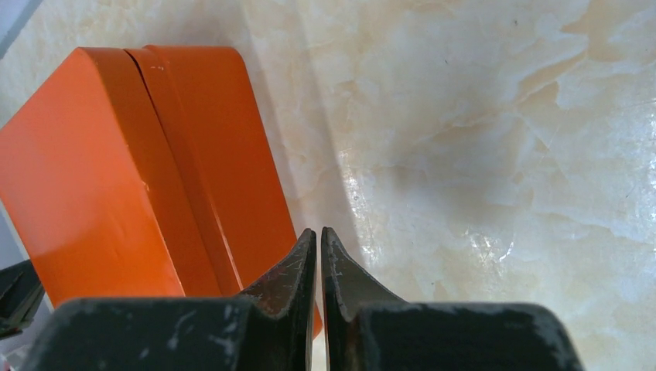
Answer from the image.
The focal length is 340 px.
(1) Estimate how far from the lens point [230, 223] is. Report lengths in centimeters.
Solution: About 17.5cm
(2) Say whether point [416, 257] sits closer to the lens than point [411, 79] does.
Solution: No
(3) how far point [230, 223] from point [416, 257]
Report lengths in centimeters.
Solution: About 9.9cm
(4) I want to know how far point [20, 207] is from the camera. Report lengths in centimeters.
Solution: About 27.1cm
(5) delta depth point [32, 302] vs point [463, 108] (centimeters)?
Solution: About 23.9cm
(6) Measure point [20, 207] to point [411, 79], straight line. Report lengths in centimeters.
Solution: About 32.1cm
